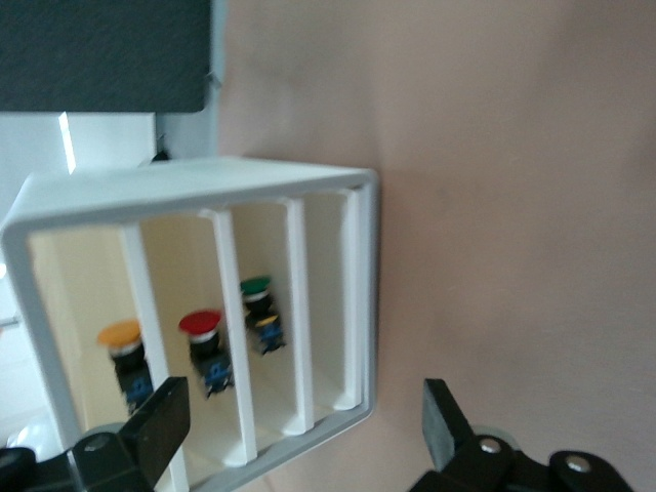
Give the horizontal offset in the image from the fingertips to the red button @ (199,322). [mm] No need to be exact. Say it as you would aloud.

one hundred fourteen millimetres left

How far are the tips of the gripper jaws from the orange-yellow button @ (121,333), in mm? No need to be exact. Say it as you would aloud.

two hundred forty-two millimetres

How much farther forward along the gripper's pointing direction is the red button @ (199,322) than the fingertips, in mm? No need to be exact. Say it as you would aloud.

two hundred six millimetres

